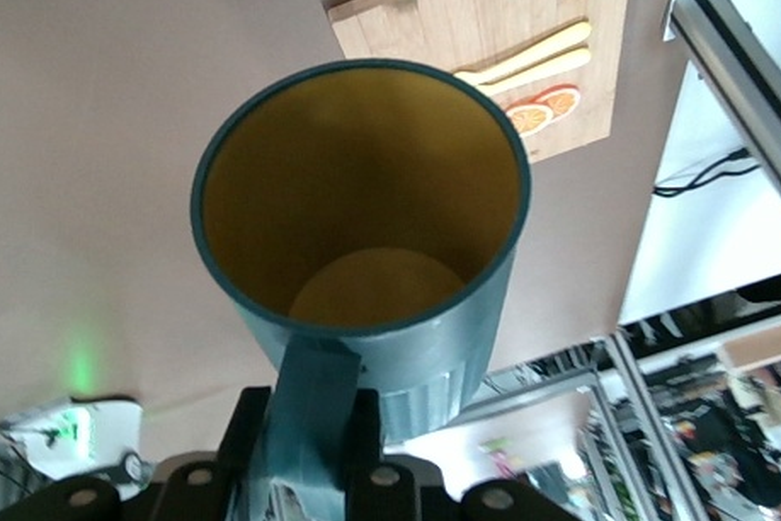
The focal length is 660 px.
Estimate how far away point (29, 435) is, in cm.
112.7
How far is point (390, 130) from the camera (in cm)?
19.9
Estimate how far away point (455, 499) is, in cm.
11.8
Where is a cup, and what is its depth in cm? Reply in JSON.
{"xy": [363, 213], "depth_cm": 23.1}
